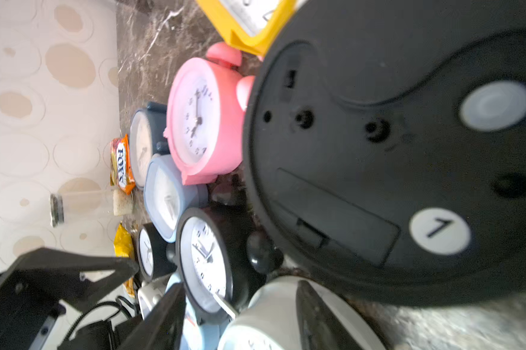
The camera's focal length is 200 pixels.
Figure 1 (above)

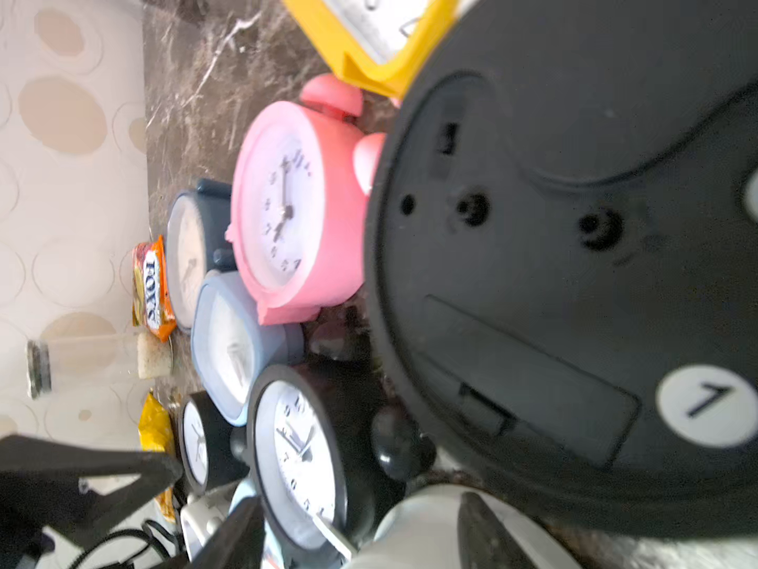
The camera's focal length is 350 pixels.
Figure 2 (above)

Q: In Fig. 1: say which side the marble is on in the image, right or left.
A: left
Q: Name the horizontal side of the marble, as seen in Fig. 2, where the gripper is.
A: right
